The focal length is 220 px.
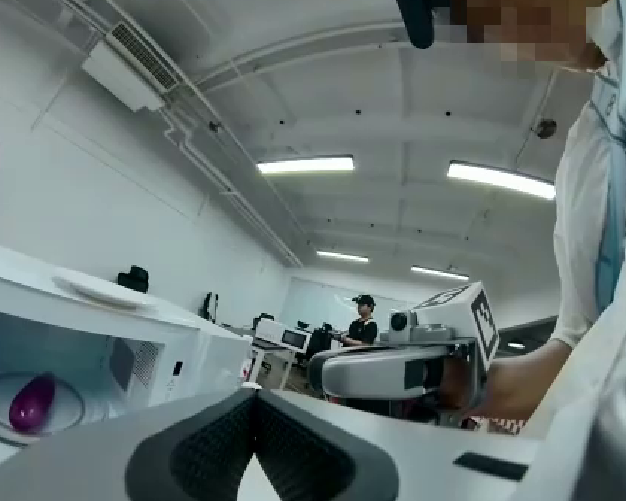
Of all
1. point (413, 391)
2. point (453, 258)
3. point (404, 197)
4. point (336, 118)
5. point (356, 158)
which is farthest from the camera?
point (453, 258)

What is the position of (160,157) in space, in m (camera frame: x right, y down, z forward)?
(-2.095, -1.432, 2.687)

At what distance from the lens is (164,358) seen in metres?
0.242

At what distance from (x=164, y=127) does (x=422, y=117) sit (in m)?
3.425

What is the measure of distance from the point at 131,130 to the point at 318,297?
5.673 meters

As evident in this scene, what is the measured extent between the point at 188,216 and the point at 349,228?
12.792ft

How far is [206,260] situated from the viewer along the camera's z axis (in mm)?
3753

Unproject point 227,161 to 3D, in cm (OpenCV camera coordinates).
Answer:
(-141.4, -158.4, 364.9)

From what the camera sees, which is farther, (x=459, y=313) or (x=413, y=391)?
(x=459, y=313)

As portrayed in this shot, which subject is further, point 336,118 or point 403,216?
point 403,216

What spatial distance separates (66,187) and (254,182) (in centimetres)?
329.2

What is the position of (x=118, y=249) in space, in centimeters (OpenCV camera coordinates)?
(-244.3, -8.8, 220.7)

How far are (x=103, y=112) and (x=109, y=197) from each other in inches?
42.84

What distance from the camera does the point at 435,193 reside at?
3.898 m

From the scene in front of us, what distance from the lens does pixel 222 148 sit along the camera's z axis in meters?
3.182

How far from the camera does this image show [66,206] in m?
1.555

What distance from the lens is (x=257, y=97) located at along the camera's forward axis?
2.734 metres

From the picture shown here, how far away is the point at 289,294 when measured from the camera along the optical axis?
6.578 m

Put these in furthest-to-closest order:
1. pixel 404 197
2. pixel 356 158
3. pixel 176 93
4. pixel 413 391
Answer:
pixel 404 197, pixel 356 158, pixel 176 93, pixel 413 391

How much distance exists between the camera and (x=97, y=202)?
1.907 m

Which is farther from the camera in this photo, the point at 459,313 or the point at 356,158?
the point at 356,158

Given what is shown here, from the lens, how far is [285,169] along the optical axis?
2.866m

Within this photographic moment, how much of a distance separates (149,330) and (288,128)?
11.802 feet
